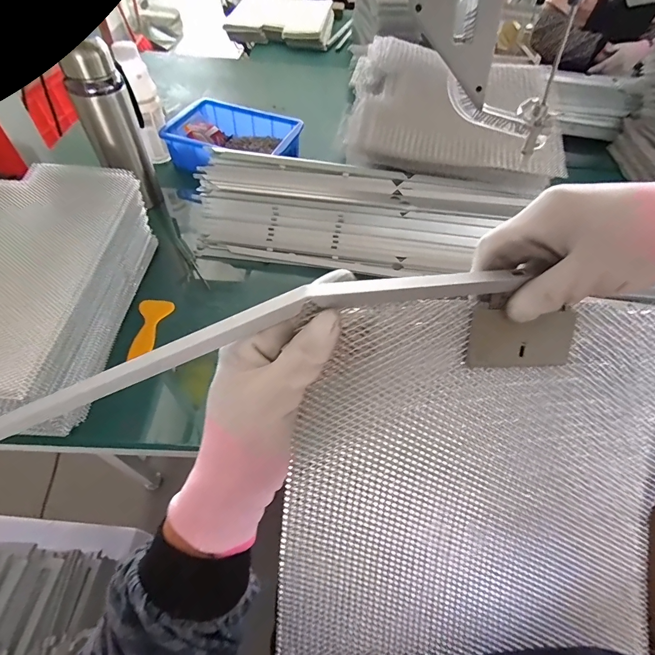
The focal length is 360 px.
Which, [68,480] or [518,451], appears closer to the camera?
[518,451]

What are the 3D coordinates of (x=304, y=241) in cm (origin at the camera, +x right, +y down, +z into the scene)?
(-3.9, -14.4, 61.0)

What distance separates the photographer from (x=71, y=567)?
1.761ft

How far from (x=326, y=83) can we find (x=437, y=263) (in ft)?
2.409

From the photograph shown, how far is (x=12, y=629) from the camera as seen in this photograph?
44.1cm

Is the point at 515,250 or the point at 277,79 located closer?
the point at 515,250

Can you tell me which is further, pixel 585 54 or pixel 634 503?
pixel 585 54

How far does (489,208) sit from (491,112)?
315 mm

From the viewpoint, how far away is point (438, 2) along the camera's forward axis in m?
0.255

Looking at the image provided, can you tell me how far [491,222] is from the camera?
59.0 cm

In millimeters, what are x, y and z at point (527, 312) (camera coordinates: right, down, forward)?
(128, -9, 232)

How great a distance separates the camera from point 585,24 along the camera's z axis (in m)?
1.199

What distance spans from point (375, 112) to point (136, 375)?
0.599 m

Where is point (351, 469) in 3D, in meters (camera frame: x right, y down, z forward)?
(0.021, 0.127, 0.324)

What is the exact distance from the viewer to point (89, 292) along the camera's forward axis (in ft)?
1.388

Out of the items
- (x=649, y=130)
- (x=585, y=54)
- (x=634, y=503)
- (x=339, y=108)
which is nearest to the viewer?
(x=634, y=503)

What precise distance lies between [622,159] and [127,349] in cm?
111.5

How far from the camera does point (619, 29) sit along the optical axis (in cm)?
116.6

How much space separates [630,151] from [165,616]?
115.9 cm

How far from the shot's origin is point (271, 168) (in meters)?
0.615

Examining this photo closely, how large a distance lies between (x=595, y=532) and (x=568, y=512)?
2.5 cm

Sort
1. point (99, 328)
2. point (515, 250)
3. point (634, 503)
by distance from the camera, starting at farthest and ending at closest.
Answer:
point (99, 328) → point (634, 503) → point (515, 250)

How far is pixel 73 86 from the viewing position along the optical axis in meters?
0.508
